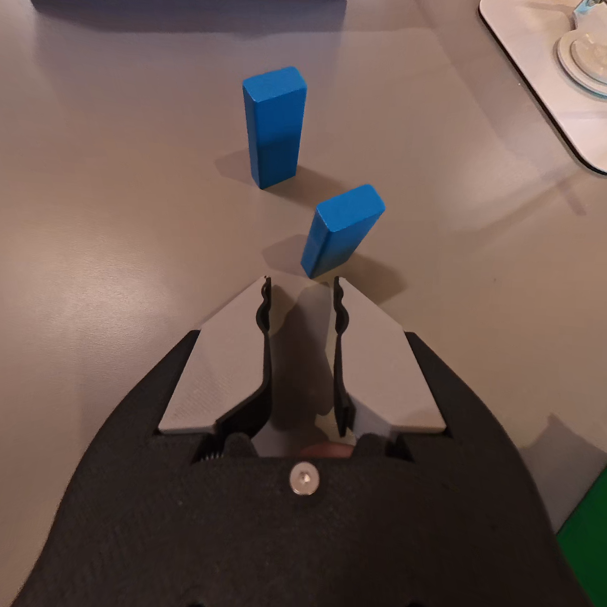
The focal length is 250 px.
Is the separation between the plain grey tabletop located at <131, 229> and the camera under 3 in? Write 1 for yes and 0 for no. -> 0
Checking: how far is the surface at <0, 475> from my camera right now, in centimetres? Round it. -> From where the picture was taken, the surface at <0, 475> is about 12 cm away.
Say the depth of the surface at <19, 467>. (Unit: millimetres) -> The distance from the camera to the surface at <19, 467> is 122 mm.
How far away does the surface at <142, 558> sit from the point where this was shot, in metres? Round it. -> Looking through the camera, the surface at <142, 558> is about 0.04 m away.
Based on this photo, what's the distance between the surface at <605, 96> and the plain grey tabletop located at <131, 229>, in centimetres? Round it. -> The 3D distance between the surface at <605, 96> and the plain grey tabletop located at <131, 229> comes to 43 cm.
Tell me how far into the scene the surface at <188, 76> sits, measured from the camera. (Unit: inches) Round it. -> Seen from the camera, the surface at <188, 76> lies at a depth of 8 in.
